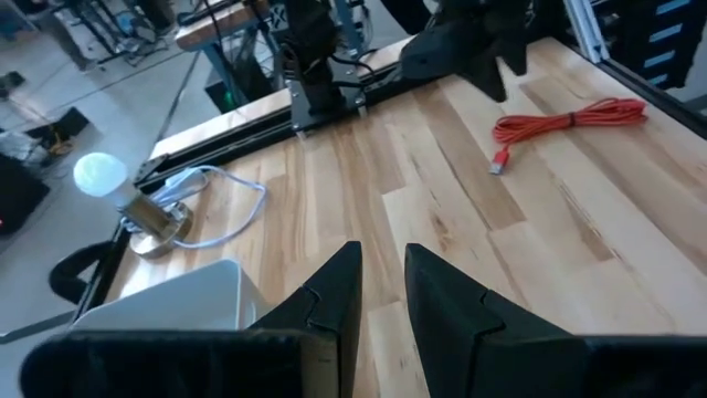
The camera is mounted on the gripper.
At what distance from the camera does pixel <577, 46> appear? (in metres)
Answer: 0.494 m
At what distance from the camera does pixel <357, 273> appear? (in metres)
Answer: 0.084 m
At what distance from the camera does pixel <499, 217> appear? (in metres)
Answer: 0.365 m
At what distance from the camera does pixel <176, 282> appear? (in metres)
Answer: 0.351 m
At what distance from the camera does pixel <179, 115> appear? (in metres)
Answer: 3.166 m
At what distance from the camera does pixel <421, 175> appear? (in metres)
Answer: 0.442 m
